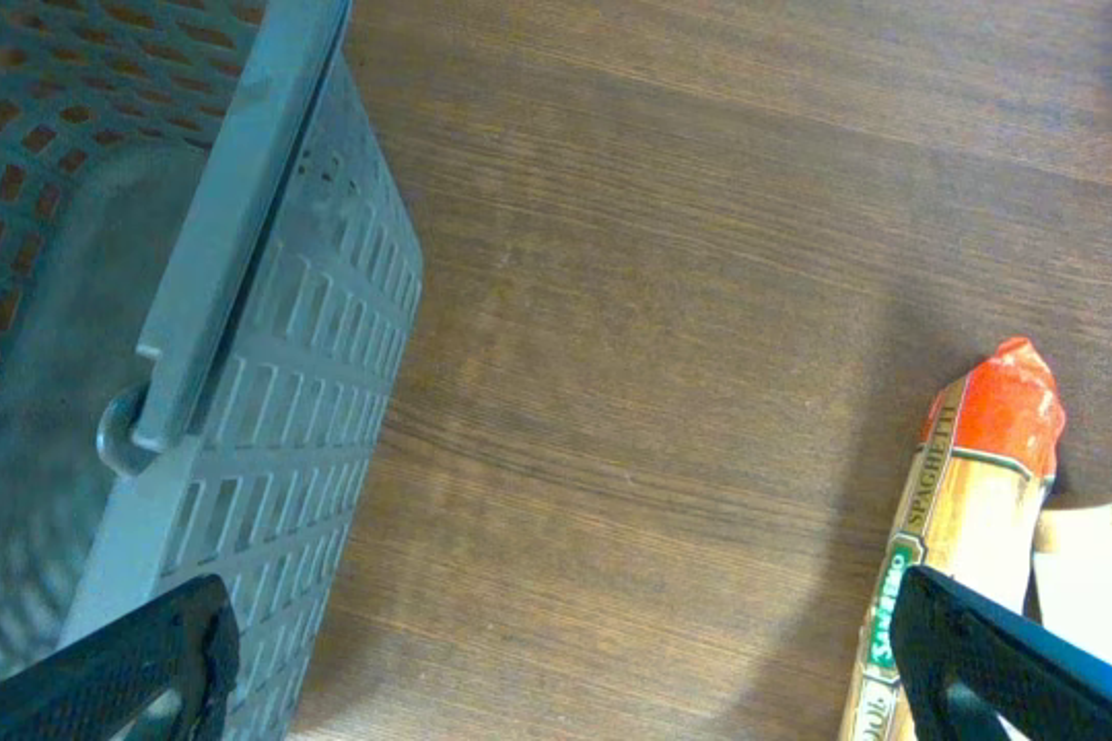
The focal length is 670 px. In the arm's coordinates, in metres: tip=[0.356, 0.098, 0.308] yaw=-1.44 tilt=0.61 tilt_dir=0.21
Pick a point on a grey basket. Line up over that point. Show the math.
Grey basket: at (87, 359)
Where the gripper would land: (595, 507)
Offset right in the picture ≈ -0.313 m
Offset up in the picture ≈ 0.085 m
Picture right, in the arm's axes = (cos(yaw), sin(yaw)) = (cos(-1.44), sin(-1.44)) = (0.130, -0.991)
Picture up, in the arm's axes = (-sin(yaw), cos(yaw)) = (0.991, 0.130)
Move = offset right · picture right + offset up · picture up = -0.313 · (0.130, -0.991) + 0.085 · (0.991, 0.130) = (0.044, 0.321) m
Target = tip + move = (0.356, 0.098) + (0.044, 0.321) = (0.400, 0.419) m
Length of the move = √(0.044² + 0.321²) = 0.324 m
Already lined up (within 0.02 m)? 0.324 ≥ 0.02, so no
